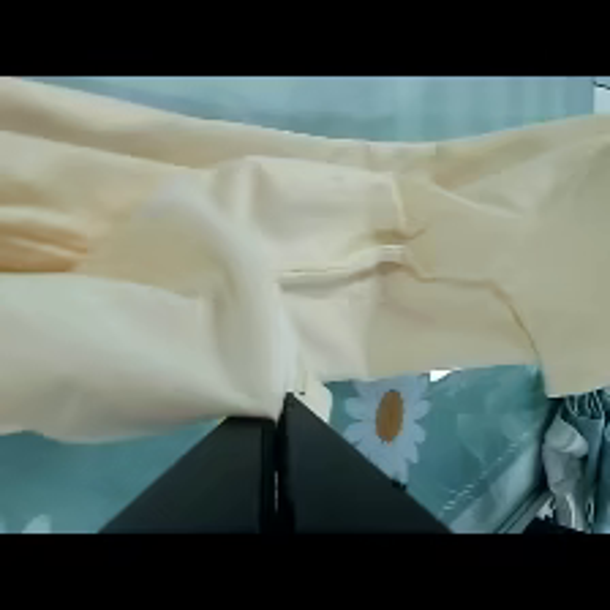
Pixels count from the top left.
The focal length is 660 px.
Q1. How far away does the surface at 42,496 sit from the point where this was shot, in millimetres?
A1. I'd say 268 mm.

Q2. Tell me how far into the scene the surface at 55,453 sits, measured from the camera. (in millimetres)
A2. Maybe 271 mm.

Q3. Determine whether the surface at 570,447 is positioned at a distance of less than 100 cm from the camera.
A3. Yes.

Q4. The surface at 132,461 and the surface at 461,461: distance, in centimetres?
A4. I get 36.1 cm.

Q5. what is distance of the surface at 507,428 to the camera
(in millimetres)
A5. That's 653 mm.

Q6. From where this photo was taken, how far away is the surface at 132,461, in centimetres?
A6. Roughly 30.1 cm.

